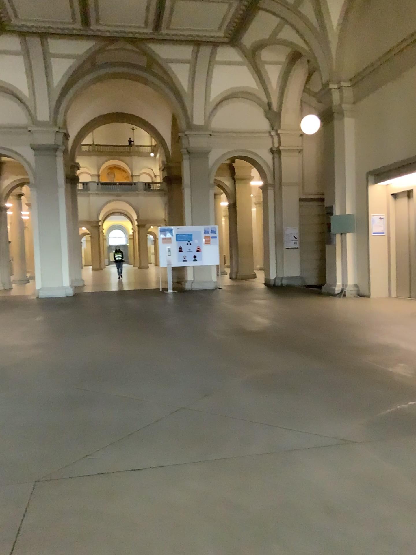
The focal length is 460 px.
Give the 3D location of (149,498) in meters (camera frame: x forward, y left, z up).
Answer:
(1.93, 0.24, -0.95)

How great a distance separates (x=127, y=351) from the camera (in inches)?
190

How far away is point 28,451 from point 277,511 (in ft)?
4.57

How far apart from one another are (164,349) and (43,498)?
9.58ft

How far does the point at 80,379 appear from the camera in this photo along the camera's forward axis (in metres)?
3.85

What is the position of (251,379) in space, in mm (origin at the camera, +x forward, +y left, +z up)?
(3723, -358, -872)

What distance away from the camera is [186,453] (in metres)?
2.37

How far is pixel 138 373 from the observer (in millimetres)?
3996

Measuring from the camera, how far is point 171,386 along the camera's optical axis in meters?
3.59

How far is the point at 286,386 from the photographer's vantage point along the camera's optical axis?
3.51m

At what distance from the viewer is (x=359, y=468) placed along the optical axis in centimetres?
214

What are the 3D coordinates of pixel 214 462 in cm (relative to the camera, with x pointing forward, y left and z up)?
(226, -4, -93)

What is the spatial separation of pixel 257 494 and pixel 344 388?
1.66 m

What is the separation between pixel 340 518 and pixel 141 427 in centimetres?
134

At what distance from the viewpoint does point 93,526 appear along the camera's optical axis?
1.75 m

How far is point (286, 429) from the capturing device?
2.65 m
